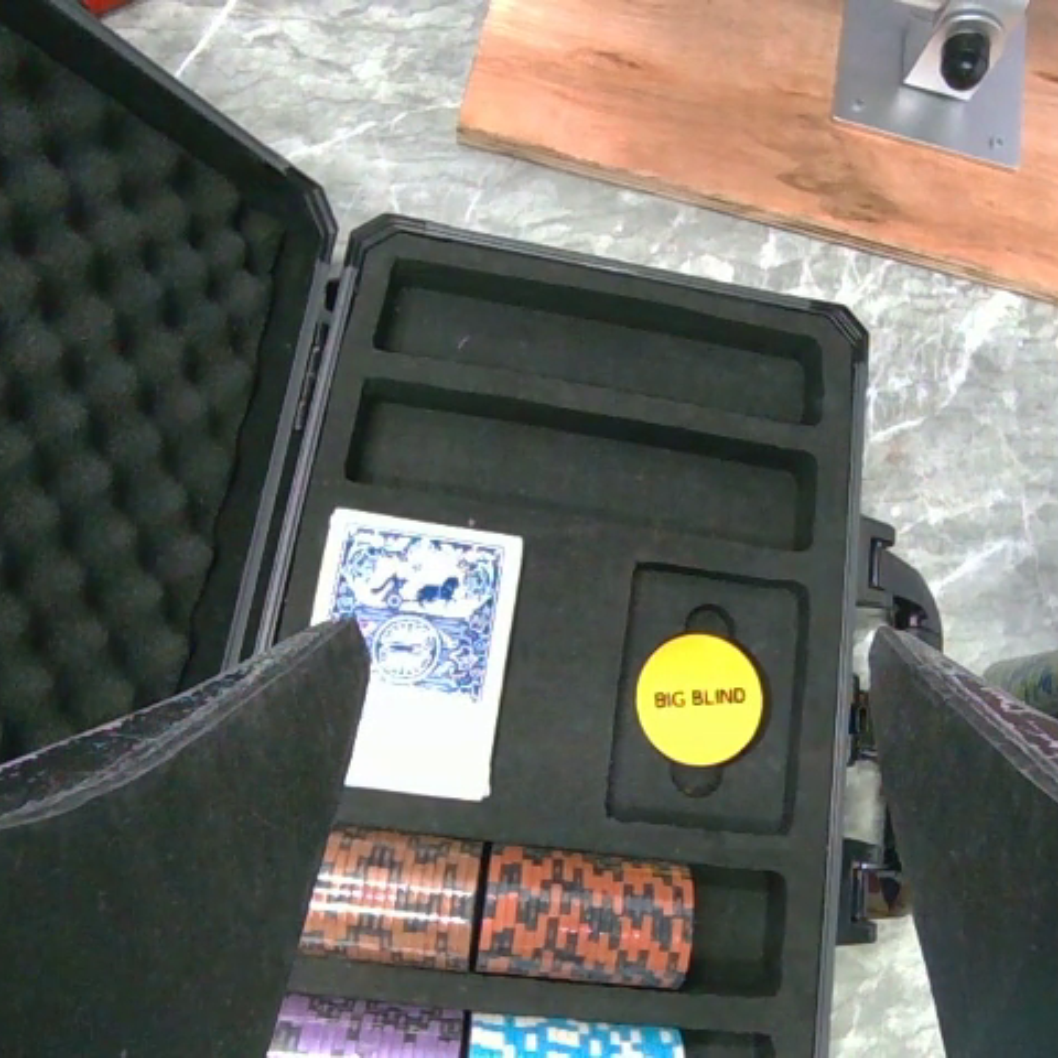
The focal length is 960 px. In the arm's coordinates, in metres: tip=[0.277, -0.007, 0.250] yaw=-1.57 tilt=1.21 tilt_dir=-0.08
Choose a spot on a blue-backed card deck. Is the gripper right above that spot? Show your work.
Blue-backed card deck: pixel (417, 578)
Spot straight below the gripper: (528, 751)
Error right in the picture ≈ -0.041 m
Error up in the picture ≈ 0.056 m
Picture right, in the arm's axes = (cos(yaw), sin(yaw)) = (cos(-1.57), sin(-1.57)) = (0.001, -1.000)
Picture up, in the arm's axes = (-sin(yaw), cos(yaw)) = (1.000, 0.001)
Move = error right · picture right + error up · picture up = -0.041 · (0.001, -1.000) + 0.056 · (1.000, 0.001) = (0.056, 0.041) m
Target = tip + move = (0.277, -0.007) + (0.056, 0.041) = (0.333, 0.034) m
Length of the move = √(0.056² + 0.041²) = 0.069 m
Lined up (within 0.02 m)? 0.069 ≥ 0.02, so no
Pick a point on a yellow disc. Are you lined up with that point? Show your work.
Yellow disc: pixel (697, 684)
Spot straight below the gripper: (528, 751)
Error right in the picture ≈ 0.062 m
Error up in the picture ≈ 0.027 m
Picture right, in the arm's axes = (cos(yaw), sin(yaw)) = (cos(-1.57), sin(-1.57)) = (0.001, -1.000)
Picture up, in the arm's axes = (-sin(yaw), cos(yaw)) = (1.000, 0.001)
Move = error right · picture right + error up · picture up = 0.062 · (0.001, -1.000) + 0.027 · (1.000, 0.001) = (0.027, -0.062) m
Target = tip + move = (0.277, -0.007) + (0.027, -0.062) = (0.304, -0.069) m
Length of the move = √(0.027² + (-0.062)²) = 0.068 m
Lined up (within 0.02 m)? 0.068 ≥ 0.02, so no
